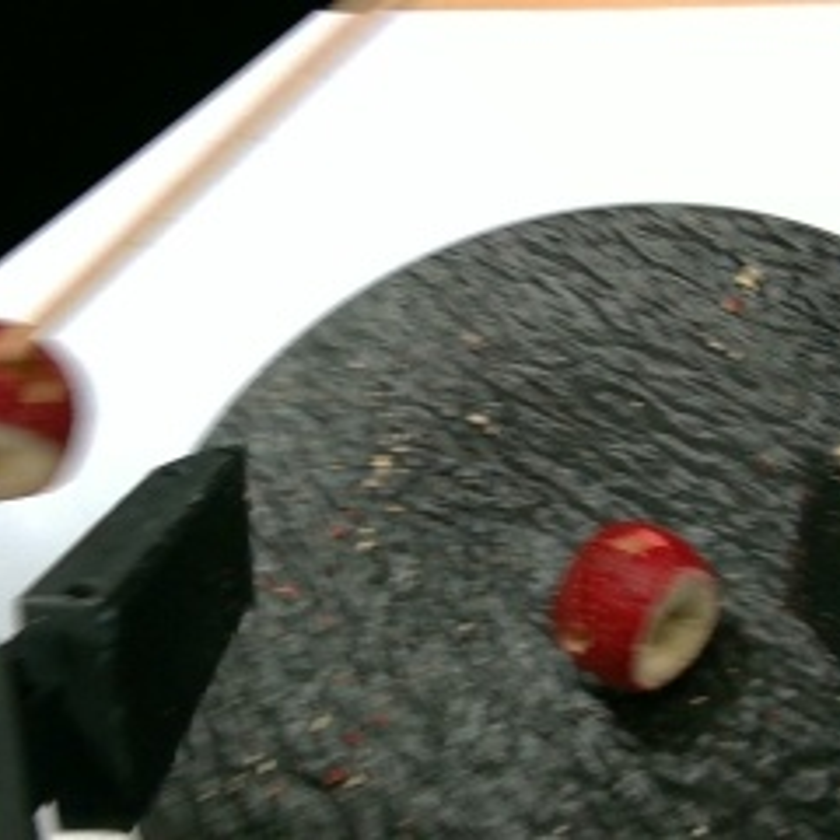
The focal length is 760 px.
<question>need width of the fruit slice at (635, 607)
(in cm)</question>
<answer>About 3.0 cm.</answer>
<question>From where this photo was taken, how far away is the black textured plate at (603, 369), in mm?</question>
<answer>I'd estimate 202 mm.</answer>
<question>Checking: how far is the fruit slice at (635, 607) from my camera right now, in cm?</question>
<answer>It's roughly 13.2 cm from the lens.</answer>
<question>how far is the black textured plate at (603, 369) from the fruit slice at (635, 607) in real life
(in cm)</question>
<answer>Approximately 8.4 cm.</answer>
